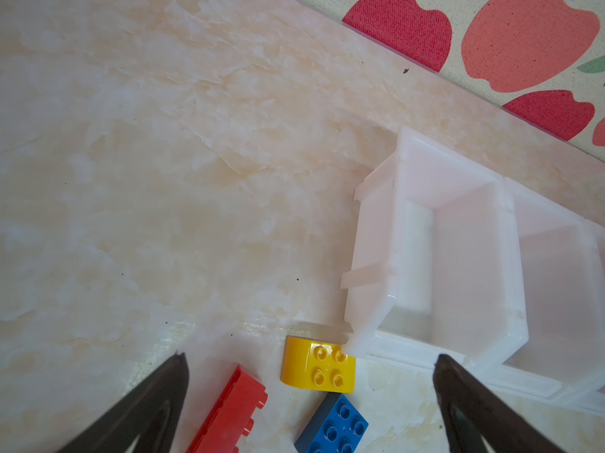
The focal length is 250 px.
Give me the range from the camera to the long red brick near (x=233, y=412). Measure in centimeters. Close to 16.7cm.
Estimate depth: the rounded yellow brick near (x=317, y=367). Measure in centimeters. Estimated at 20.0cm.
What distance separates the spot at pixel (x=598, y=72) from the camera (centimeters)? Depth: 39.1cm.
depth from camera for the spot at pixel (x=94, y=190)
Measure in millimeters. It's about 203mm away.
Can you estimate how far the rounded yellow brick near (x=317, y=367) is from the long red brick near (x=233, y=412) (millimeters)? They're about 66mm apart.
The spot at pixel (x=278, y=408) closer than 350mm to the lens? yep
